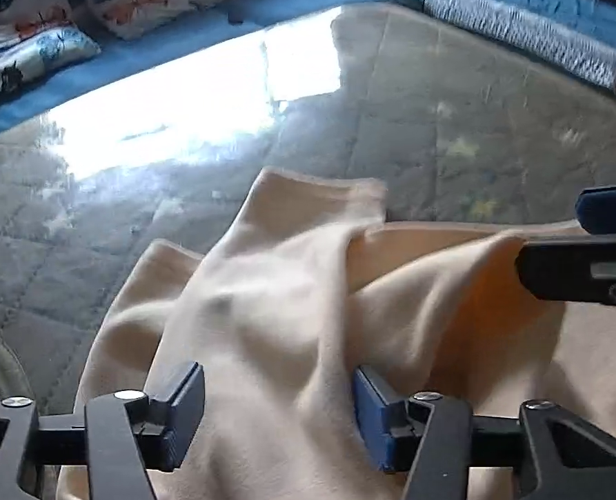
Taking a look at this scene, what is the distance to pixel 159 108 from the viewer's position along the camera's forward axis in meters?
0.396

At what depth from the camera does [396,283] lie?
174 mm

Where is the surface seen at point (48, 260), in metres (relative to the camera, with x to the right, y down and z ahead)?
(-0.153, 0.006, 0.277)

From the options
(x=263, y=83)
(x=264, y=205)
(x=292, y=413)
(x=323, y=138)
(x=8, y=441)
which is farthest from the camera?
(x=263, y=83)

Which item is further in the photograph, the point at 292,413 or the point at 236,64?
the point at 236,64

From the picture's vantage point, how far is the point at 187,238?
0.915ft

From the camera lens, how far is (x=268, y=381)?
0.602 feet

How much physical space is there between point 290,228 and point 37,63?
139.1cm

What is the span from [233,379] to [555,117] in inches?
12.00

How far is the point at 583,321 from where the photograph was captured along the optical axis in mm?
215

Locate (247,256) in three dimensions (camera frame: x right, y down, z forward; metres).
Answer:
(-0.029, 0.003, 0.248)

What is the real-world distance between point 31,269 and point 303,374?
0.618 ft

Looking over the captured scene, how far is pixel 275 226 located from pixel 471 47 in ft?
0.985

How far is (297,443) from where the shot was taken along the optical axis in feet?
0.532

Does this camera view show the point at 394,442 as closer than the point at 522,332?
Yes

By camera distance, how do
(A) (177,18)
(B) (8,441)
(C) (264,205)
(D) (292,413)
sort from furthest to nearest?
1. (A) (177,18)
2. (C) (264,205)
3. (D) (292,413)
4. (B) (8,441)

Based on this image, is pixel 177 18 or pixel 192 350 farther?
pixel 177 18

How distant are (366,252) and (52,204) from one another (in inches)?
8.82

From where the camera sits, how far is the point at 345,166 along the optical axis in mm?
315

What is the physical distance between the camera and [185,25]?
1509 mm

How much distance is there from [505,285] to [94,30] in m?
1.748

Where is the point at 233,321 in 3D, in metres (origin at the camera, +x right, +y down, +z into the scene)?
(-0.030, 0.029, 0.205)

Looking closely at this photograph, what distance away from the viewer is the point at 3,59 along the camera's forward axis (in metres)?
1.274
